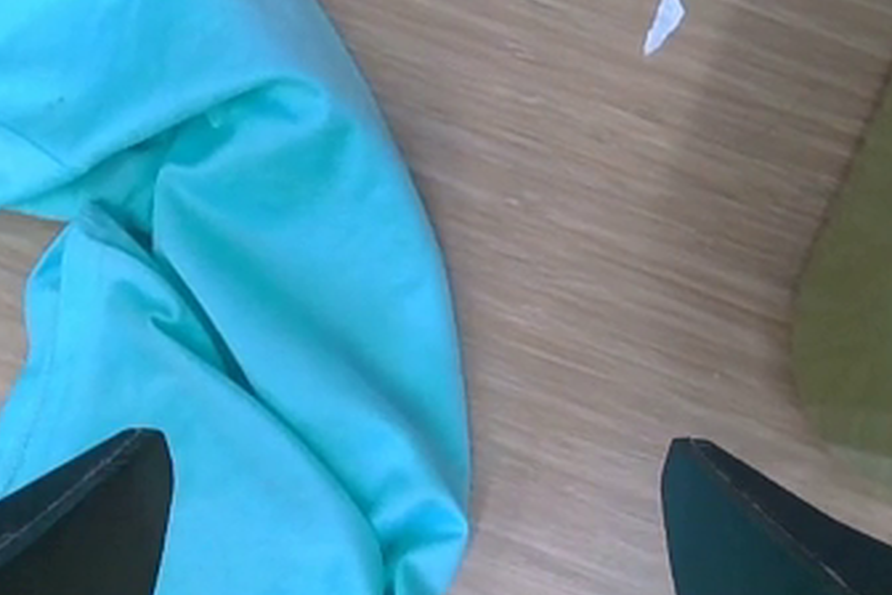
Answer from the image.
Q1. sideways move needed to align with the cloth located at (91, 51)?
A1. Estimate: 11.9 centimetres to the left.

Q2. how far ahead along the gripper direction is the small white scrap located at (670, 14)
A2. 28.2 centimetres ahead.

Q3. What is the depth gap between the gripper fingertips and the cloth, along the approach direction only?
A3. 23.3 centimetres along the approach axis.

